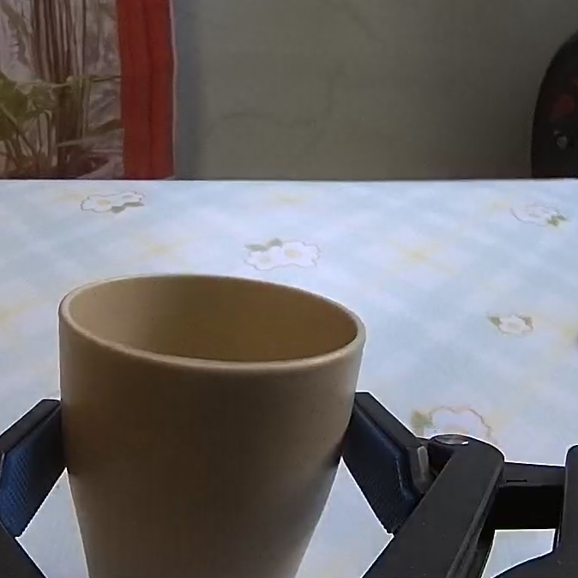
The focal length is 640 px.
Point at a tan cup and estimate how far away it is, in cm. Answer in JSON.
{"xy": [210, 425], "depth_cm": 9.9}
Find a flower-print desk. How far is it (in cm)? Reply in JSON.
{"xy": [406, 262], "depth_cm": 36.0}
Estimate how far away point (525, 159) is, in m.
1.352
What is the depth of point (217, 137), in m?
1.377
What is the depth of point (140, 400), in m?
0.101
